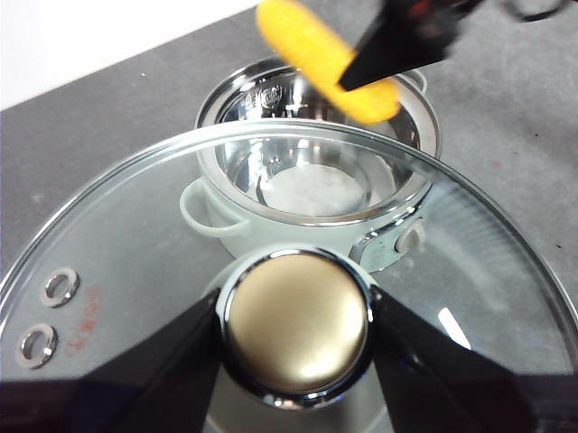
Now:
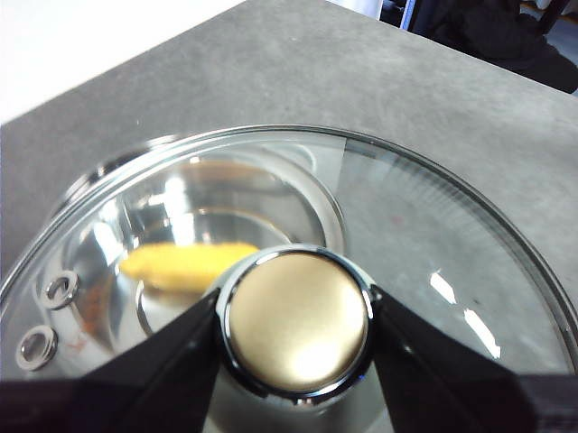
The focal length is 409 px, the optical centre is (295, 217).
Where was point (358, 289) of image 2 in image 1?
moved
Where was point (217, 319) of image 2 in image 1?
on the gripper
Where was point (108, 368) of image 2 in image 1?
on the gripper
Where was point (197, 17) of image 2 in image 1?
out of view
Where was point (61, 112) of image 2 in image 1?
[214, 37]
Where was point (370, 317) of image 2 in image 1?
moved
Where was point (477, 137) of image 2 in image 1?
out of view
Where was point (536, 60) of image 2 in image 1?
out of view
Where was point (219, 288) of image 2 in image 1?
moved
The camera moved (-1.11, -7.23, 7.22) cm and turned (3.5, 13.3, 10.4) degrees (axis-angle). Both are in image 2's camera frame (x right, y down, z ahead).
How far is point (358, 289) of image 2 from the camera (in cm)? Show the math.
Same point in image 1: it moved, so can't triangulate
Depth ≈ 10.9 cm
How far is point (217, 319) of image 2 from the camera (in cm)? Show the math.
Same point in image 1: it moves with the camera, so can't triangulate
Depth ≈ 11.1 cm
